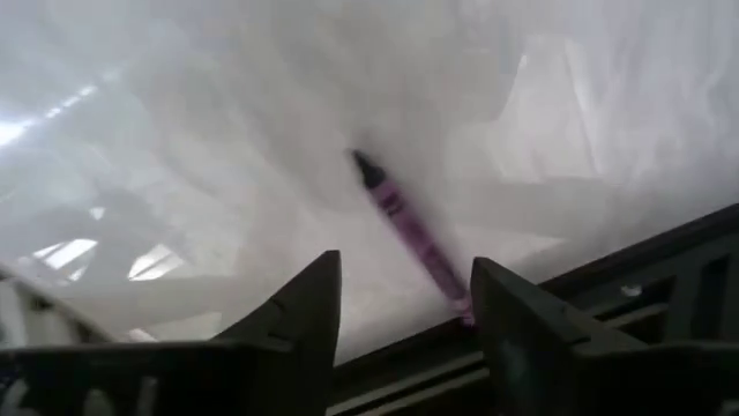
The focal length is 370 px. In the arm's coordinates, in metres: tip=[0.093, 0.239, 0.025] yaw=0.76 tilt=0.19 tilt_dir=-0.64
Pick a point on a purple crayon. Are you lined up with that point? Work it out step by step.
Purple crayon: pixel (383, 190)
Going straight down, the gripper lands at: (402, 244)
Offset right in the image ≈ -0.006 m
Offset up in the image ≈ 0.021 m
Image right, in the arm's axes = (cos(yaw), sin(yaw)) = (cos(0.76), sin(0.76)) = (0.725, 0.689)
Image up, in the arm's axes = (-sin(yaw), cos(yaw)) = (-0.689, 0.725)
Move = offset right · image right + offset up · image up = -0.006 · (0.725, 0.689) + 0.021 · (-0.689, 0.725) = (-0.019, 0.011) m
Target = tip + move = (0.093, 0.239) + (-0.019, 0.011) = (0.074, 0.250) m
Length of the move = √((-0.019)² + 0.011²) = 0.022 m
Lined up (within 0.02 m)? 0.022 ≥ 0.02, so no
